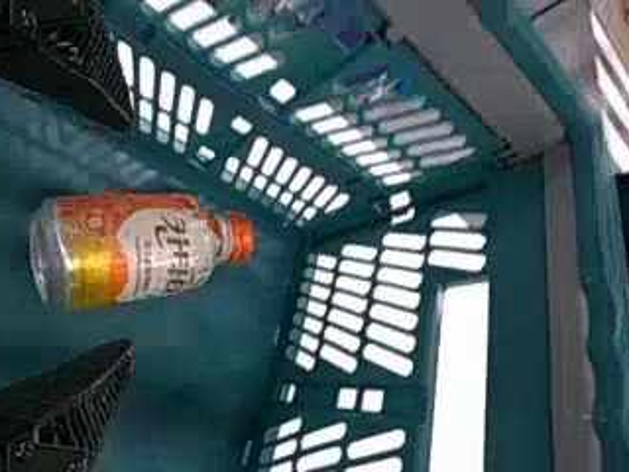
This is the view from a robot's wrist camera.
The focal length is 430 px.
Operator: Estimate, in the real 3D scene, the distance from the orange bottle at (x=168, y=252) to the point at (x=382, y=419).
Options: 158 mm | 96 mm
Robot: 158 mm
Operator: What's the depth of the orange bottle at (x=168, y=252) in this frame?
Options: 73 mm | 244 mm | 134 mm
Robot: 244 mm
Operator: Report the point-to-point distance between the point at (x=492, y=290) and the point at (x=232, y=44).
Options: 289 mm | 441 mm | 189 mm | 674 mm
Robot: 189 mm
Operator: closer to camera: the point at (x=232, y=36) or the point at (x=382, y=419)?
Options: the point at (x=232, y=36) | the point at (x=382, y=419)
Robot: the point at (x=232, y=36)
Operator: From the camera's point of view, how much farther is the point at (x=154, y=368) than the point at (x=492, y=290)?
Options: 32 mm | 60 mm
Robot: 60 mm
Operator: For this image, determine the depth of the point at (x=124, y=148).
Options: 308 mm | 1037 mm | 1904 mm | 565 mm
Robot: 308 mm
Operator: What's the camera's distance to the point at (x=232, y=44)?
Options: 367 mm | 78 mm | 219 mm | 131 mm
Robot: 219 mm
